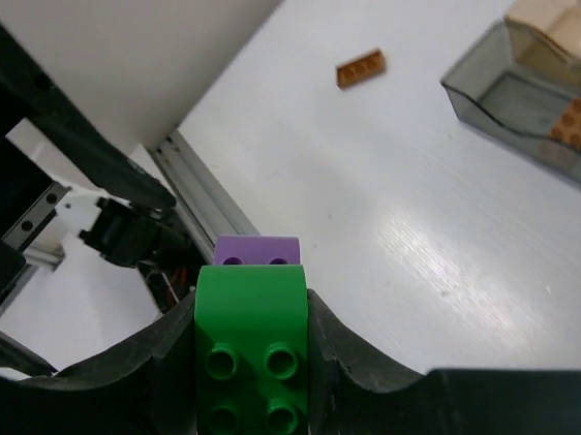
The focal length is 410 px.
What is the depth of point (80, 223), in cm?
49.2
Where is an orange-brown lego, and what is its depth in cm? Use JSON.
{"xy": [368, 66], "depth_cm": 53.1}
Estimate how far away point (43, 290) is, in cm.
82.7
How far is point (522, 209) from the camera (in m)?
0.38
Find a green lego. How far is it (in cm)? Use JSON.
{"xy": [251, 307], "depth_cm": 11.3}
